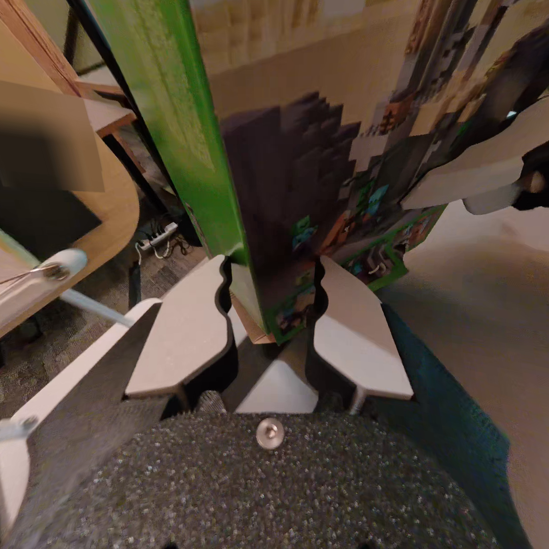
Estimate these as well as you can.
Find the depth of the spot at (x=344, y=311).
About 0.088 m
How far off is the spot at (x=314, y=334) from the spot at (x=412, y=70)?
About 0.109 m
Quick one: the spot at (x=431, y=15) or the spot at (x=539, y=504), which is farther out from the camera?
The spot at (x=539, y=504)
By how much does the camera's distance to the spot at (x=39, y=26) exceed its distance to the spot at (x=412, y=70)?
About 1.304 m
